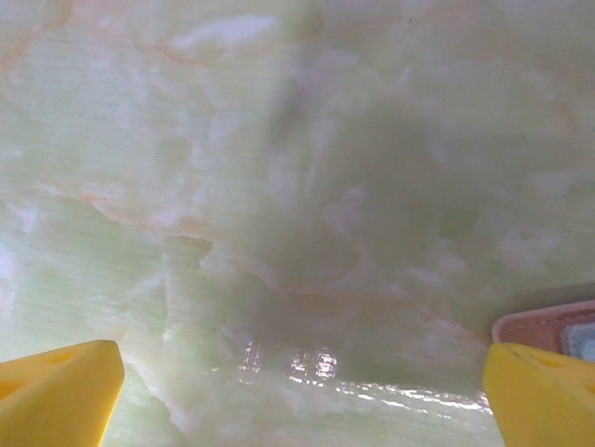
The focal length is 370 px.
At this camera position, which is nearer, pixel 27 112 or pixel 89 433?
pixel 89 433

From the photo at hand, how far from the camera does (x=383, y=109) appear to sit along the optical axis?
101 mm

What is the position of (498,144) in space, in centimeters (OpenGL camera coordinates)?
(5.5, 2.1, -9.8)

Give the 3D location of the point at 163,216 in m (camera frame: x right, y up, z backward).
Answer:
(-0.041, 0.002, -0.112)

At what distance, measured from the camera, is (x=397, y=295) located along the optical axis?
10.6 centimetres

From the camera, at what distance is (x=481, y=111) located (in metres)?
0.098

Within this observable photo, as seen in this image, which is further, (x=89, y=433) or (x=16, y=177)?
(x=16, y=177)

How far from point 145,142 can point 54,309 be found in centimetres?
6.4

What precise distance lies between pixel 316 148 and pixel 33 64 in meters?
0.092

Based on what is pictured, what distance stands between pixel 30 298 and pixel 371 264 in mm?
112

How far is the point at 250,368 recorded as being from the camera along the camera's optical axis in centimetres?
11.4

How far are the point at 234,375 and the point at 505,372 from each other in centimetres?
7.6

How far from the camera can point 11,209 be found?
118 millimetres

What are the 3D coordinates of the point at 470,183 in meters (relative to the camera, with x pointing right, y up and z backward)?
(0.048, 0.011, -0.100)

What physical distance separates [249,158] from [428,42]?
58mm

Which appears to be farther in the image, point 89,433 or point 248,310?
point 248,310

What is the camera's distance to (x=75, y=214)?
116mm

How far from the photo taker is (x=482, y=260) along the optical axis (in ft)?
0.334

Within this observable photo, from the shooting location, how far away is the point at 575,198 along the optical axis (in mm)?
97

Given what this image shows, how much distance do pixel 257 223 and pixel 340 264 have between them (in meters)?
0.027

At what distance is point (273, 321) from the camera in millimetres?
111
